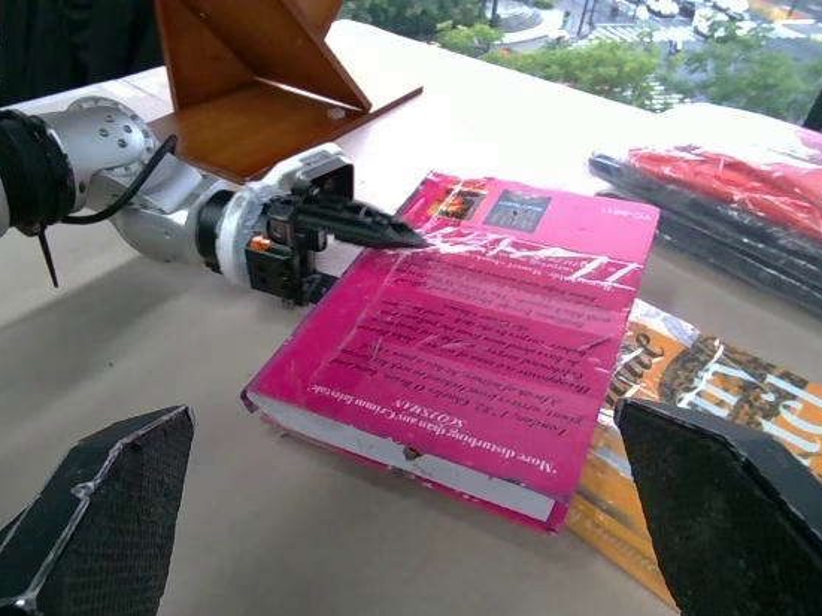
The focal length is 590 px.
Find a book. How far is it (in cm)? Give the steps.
Position in the image: (452, 361)
Edges: (340, 279), (609, 373)
Size in the image = √((609 − 340)² + (373 − 279)²) = 285 px
Real size ≈ 14.0 cm
Distance = focal length × real size / size in the image = 590 × 14.0 / 285 = 29.0 cm
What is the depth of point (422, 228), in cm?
34.2
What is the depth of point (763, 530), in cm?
6.5
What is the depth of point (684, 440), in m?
0.08
